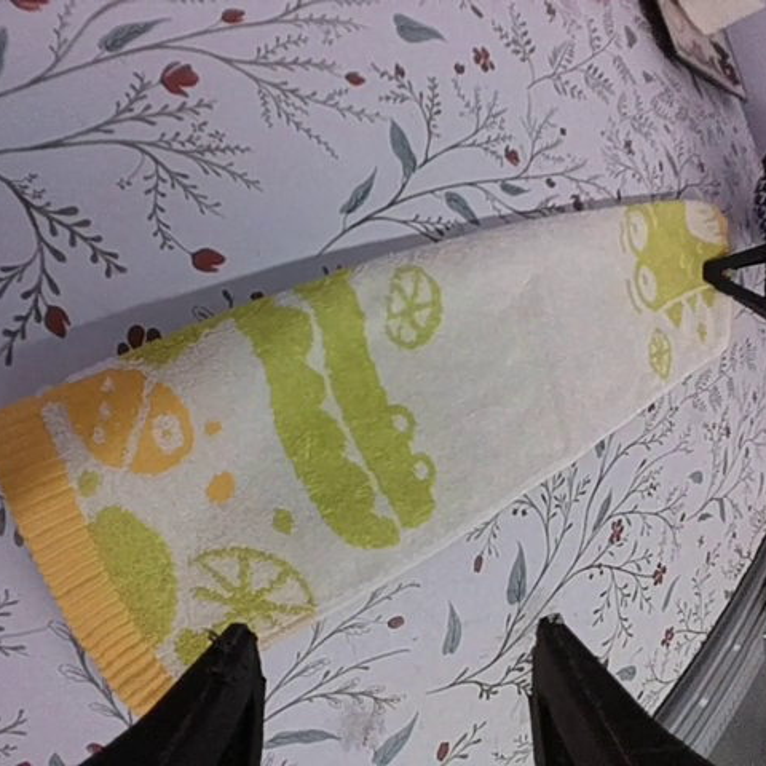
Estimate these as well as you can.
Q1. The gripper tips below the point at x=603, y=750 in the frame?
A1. no

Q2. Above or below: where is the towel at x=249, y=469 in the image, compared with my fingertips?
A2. above

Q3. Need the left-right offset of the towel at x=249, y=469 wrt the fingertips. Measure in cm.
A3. 4.9 cm to the left

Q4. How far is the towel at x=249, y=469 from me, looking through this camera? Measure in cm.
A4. 17.6 cm

